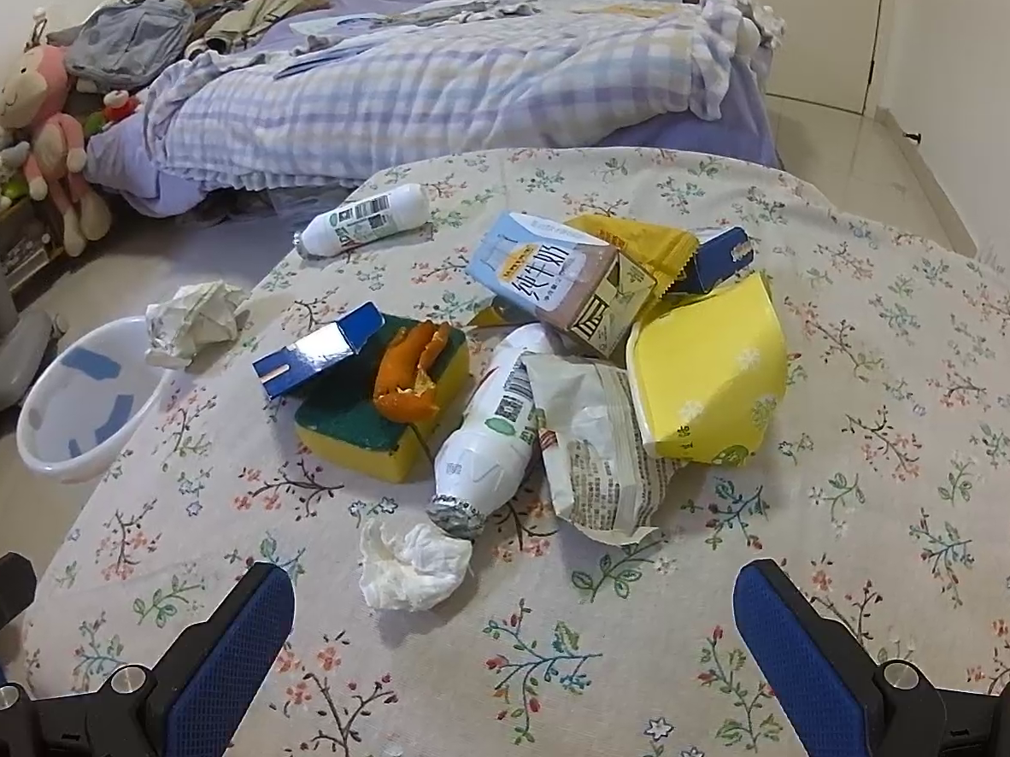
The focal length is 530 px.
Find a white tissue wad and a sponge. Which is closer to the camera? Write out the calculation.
White tissue wad: at (416, 564), depth ≈ 20.3 cm
Sponge: at (340, 425), depth ≈ 23.7 cm
Compare the depths: 20.3 < 23.7
Answer: white tissue wad
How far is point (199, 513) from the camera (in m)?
0.239
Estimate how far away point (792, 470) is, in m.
0.238
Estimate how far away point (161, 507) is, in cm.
24.3
